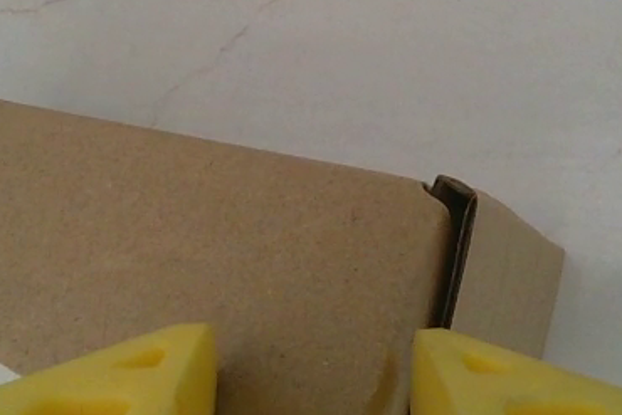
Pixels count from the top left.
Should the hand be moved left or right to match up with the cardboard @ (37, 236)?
left

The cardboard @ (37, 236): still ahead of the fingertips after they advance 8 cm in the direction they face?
no

